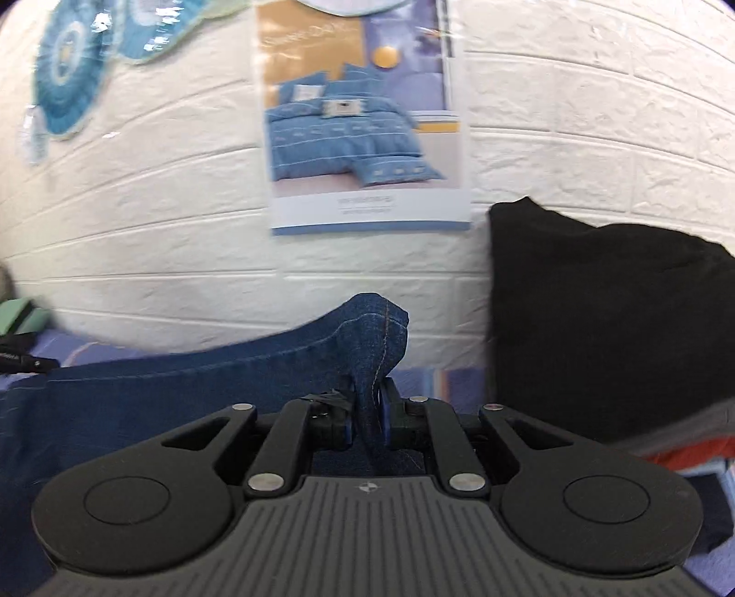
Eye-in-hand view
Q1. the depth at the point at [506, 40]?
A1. ~181 millimetres

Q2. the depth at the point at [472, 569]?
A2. ~36 millimetres

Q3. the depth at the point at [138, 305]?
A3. ~399 millimetres

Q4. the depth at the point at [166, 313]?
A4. ~404 millimetres

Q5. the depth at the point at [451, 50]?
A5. ~196 millimetres

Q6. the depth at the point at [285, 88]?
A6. ~238 millimetres

